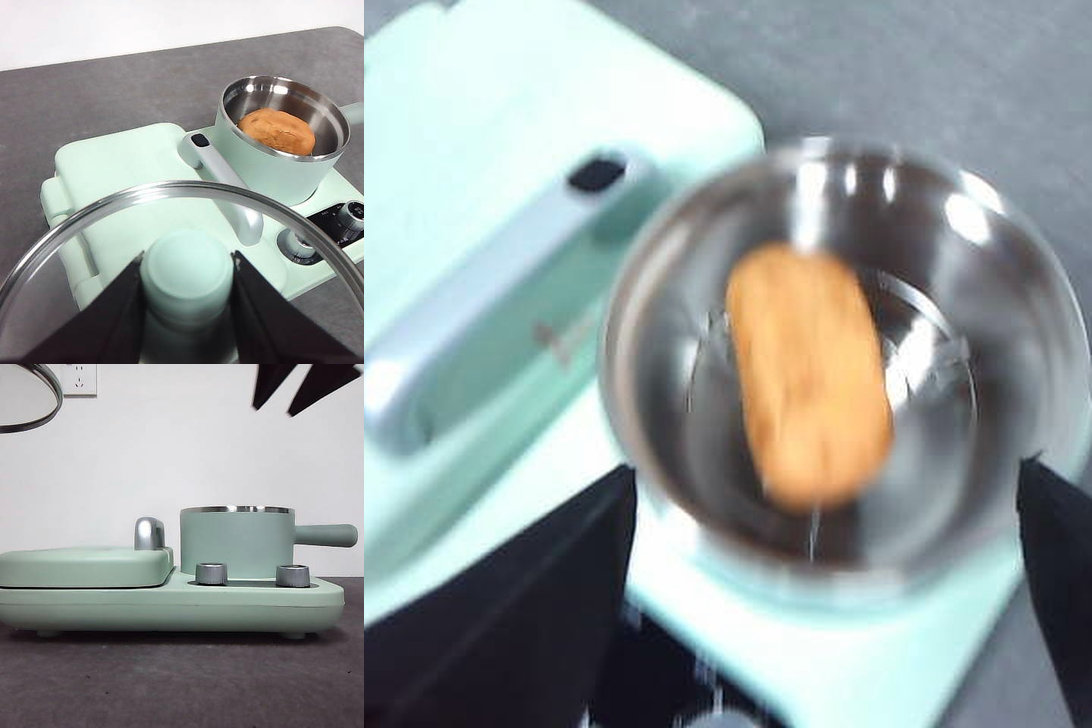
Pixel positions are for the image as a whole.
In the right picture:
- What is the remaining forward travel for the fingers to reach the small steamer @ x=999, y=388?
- 163 mm
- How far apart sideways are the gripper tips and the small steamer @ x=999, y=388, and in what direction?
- right: 64 mm
